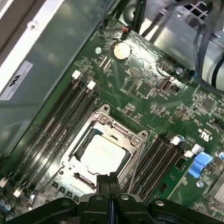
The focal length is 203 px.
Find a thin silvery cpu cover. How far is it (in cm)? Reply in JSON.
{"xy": [113, 124], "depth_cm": 23.6}
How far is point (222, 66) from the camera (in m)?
0.258
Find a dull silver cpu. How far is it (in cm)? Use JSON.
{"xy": [104, 153], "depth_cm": 23.3}
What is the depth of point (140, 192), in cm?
24.0
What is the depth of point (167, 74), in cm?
24.3
